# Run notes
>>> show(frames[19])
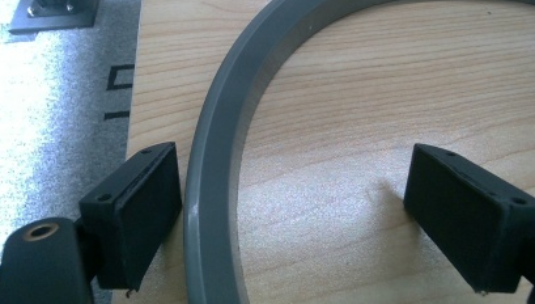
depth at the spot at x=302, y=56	13.5cm
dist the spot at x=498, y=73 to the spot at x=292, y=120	10.2cm
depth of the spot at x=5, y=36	101.8cm
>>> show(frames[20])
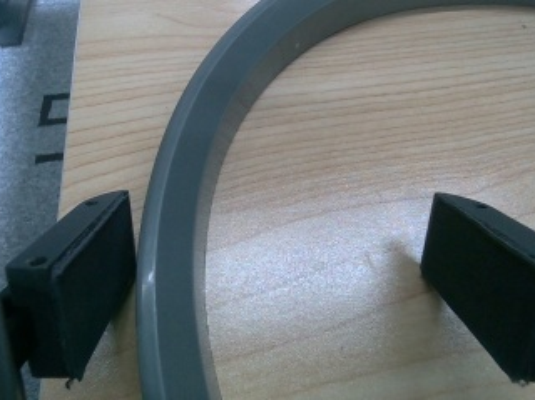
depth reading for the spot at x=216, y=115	9.7cm
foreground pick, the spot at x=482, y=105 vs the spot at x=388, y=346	the spot at x=388, y=346
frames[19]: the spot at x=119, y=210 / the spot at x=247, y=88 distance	5.5cm
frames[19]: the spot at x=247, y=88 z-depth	9.7cm
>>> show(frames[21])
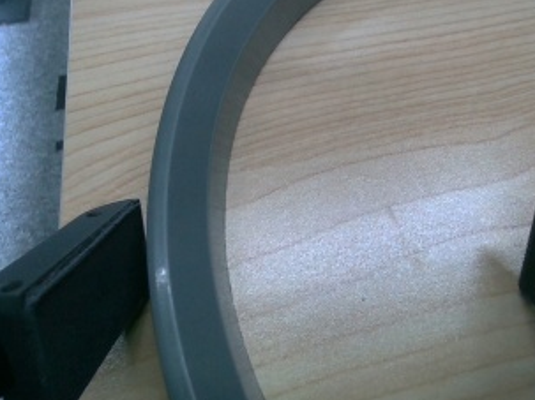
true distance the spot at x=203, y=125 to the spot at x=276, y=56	5.3cm
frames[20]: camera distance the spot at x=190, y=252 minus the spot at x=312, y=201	-3.3cm
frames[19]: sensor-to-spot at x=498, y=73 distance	13.1cm
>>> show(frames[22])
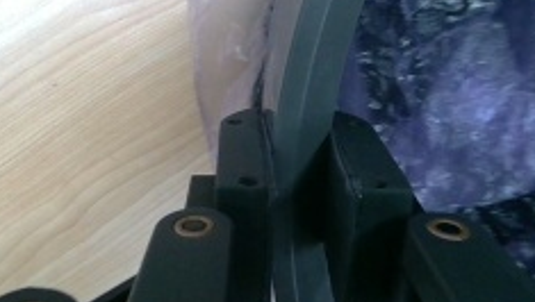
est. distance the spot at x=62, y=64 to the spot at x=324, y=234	31.5cm
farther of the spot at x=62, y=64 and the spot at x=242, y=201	the spot at x=62, y=64
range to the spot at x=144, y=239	40.5cm
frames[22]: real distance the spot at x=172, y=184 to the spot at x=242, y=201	32.4cm
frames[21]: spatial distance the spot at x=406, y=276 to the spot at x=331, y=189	3.1cm
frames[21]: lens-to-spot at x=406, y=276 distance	9.6cm
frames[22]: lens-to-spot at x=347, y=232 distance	8.0cm
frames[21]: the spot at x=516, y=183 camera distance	10.4cm
